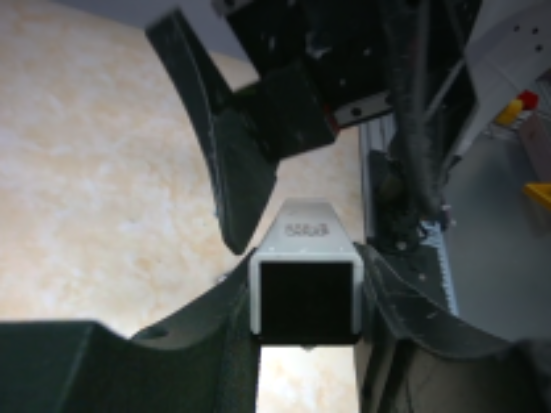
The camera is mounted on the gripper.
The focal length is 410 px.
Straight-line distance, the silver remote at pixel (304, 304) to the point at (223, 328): 0.03 m.
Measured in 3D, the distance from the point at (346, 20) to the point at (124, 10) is 0.68 m.
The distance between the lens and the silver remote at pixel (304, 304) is 0.11 m.
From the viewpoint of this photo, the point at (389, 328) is 0.08 m away.
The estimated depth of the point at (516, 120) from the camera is 0.90 m.
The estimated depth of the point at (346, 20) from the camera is 0.19 m.
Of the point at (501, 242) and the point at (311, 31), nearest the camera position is the point at (311, 31).
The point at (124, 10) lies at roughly 0.74 m from the camera.
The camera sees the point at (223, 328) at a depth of 0.08 m.
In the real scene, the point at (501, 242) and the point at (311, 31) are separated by 0.60 m, point to point.
